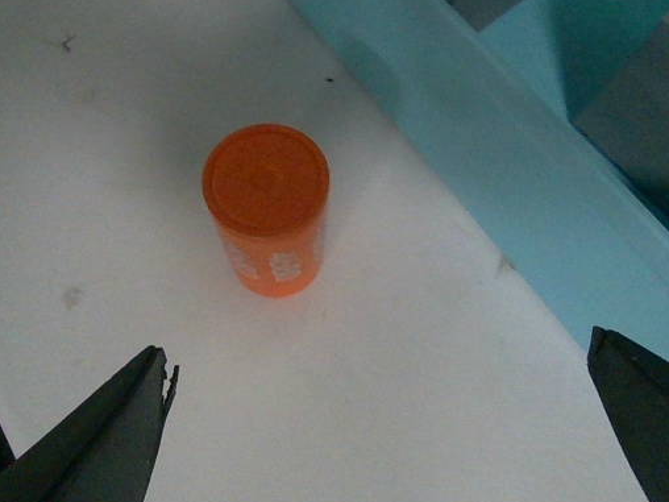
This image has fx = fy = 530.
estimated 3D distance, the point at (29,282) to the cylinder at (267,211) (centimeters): 14.0
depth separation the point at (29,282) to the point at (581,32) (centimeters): 6.7
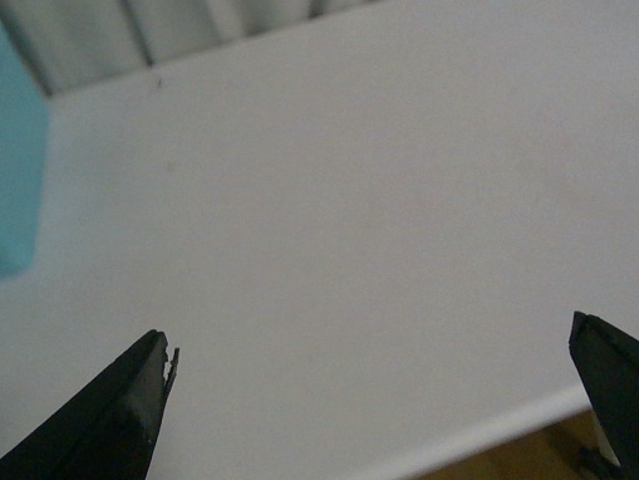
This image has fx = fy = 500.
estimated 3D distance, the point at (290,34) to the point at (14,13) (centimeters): 28.5
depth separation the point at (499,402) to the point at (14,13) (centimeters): 15.6
